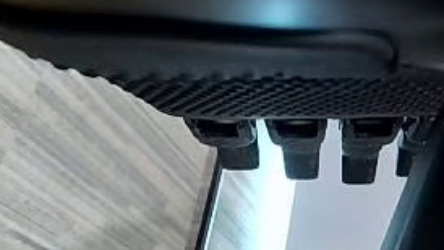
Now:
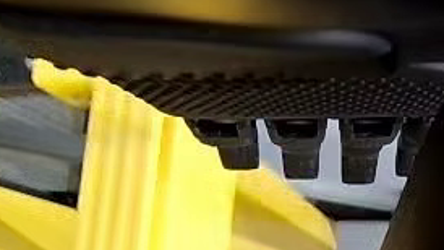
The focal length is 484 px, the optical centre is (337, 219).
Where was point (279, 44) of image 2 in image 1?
on the gripper
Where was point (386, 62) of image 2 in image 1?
on the gripper
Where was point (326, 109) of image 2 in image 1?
on the gripper
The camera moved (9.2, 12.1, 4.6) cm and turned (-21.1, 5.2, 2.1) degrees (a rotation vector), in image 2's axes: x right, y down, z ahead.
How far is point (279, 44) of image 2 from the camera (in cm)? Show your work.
In image 1: it moves with the camera, so can't triangulate
Depth ~ 6.1 cm
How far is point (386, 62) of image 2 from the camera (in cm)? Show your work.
In image 1: it moves with the camera, so can't triangulate
Depth ~ 6.3 cm
